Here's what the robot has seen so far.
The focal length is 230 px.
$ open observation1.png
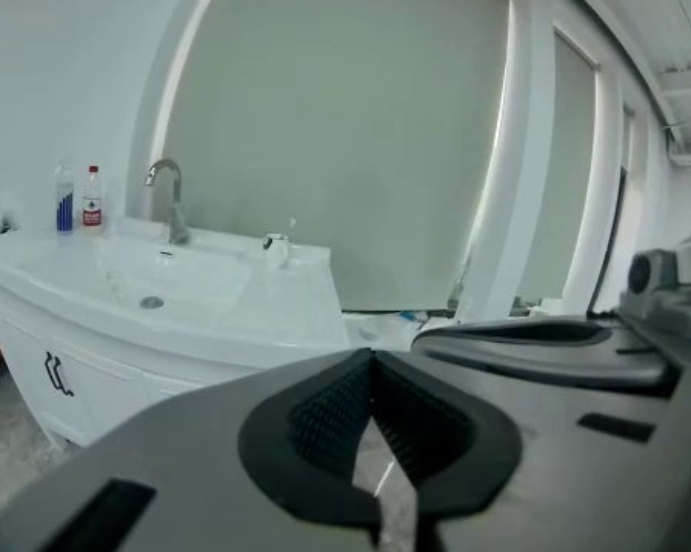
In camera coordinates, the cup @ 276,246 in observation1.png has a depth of 65.8 cm.
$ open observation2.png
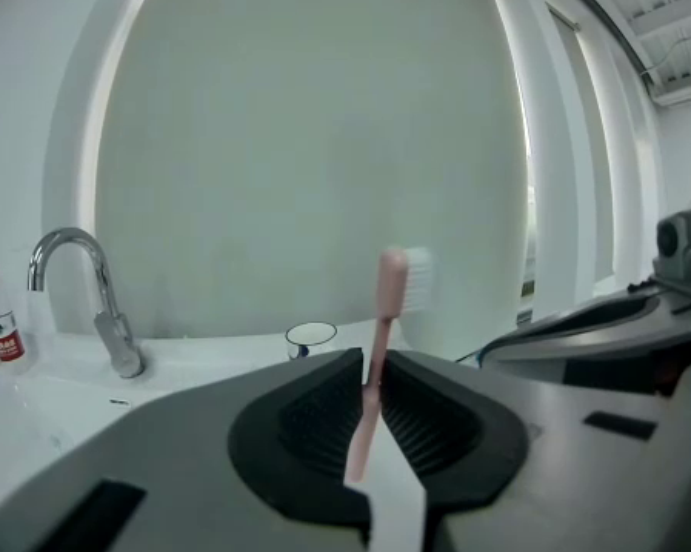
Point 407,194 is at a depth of 64.7 cm.
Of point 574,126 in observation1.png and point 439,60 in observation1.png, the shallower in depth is point 439,60 in observation1.png.
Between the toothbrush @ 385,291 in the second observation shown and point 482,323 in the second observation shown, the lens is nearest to the toothbrush @ 385,291 in the second observation shown.
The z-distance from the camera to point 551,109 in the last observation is 58.1 cm.
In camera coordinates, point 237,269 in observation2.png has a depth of 57.2 cm.
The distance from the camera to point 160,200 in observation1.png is 80.1 cm.
